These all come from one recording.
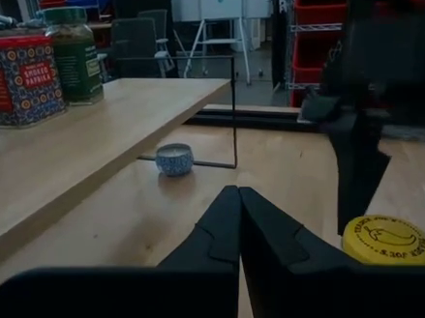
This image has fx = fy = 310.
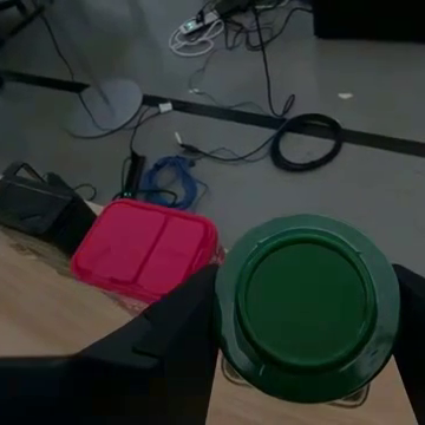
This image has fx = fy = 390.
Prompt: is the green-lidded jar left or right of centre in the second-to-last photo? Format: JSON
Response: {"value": "left"}

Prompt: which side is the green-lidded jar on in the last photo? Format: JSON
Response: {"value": "right"}

